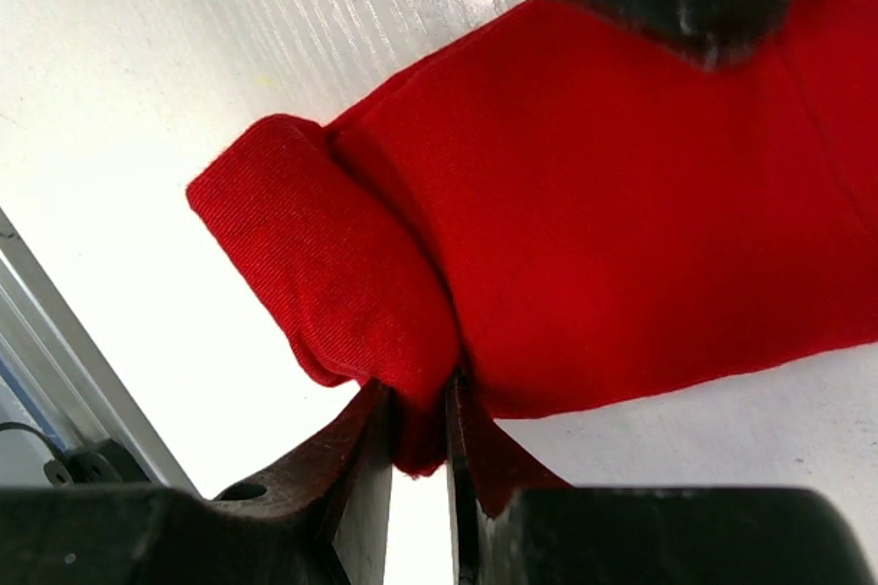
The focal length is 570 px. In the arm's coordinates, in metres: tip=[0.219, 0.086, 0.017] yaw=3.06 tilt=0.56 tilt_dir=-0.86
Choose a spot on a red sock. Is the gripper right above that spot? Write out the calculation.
Red sock: pixel (584, 215)
Spot straight below the gripper: (440, 360)
Gap right in the picture ≈ 0.037 m
Gap up in the picture ≈ 0.051 m
Picture right, in the arm's axes = (cos(yaw), sin(yaw)) = (cos(3.06), sin(3.06)) = (-0.997, 0.082)
Picture up, in the arm's axes = (-sin(yaw), cos(yaw)) = (-0.082, -0.997)
Move = gap right × picture right + gap up × picture up = 0.037 × (-0.997, 0.082) + 0.051 × (-0.082, -0.997) = (-0.041, -0.048) m
New position = tip + move = (0.219, 0.086) + (-0.041, -0.048) = (0.178, 0.038) m
Length of the move = √((-0.041)² + (-0.048)²) = 0.063 m
Lined up (within 0.02 m)? 0.063 ≥ 0.02, so no
